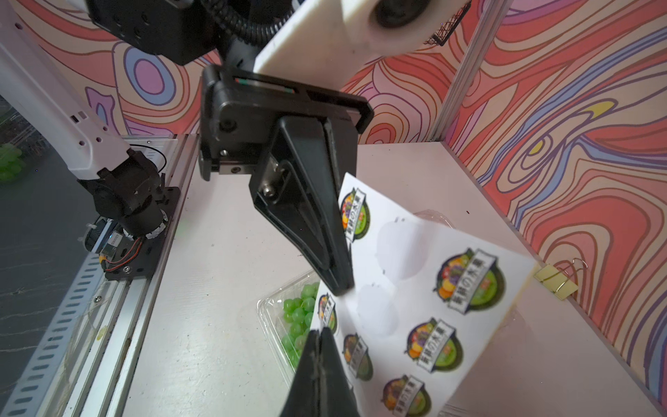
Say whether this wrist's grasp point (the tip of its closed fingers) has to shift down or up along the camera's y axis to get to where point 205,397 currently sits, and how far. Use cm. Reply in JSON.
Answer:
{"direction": "down", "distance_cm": 17.7}

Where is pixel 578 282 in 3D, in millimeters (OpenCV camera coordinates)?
(484, 131, 441)

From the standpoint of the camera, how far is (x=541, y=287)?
0.442 m

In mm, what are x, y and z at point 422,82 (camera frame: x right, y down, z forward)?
(288, -335, 668)

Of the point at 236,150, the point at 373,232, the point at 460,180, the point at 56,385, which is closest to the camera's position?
the point at 373,232

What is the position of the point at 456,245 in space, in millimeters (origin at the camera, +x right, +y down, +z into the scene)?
(42, 11, 73)

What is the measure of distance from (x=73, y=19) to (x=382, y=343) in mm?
764

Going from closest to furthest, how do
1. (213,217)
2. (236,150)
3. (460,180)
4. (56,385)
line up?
(236,150) → (56,385) → (213,217) → (460,180)

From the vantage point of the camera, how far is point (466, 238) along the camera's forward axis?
71 millimetres

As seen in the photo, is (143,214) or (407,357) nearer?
(407,357)

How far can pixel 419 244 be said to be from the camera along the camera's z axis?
8.2 cm

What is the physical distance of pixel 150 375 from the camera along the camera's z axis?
311 mm

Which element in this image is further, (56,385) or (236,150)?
(56,385)

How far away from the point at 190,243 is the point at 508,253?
19.13 inches

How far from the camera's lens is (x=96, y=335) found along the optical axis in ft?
1.098

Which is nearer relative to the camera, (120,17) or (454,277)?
(454,277)

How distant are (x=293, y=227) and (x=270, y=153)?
42mm

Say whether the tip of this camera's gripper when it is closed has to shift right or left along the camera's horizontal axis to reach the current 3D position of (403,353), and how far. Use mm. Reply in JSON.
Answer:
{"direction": "right", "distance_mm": 33}

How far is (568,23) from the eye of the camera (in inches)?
17.15

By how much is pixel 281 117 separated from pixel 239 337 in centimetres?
33.5

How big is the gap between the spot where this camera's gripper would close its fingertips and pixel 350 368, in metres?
0.041

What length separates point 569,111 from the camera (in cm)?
44.1

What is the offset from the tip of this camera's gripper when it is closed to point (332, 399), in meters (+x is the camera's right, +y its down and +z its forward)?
(0.002, -0.004, -0.034)

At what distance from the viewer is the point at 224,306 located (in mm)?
374

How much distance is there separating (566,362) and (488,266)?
0.487m

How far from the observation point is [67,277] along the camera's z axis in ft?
1.250

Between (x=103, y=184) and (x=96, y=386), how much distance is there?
0.247 meters
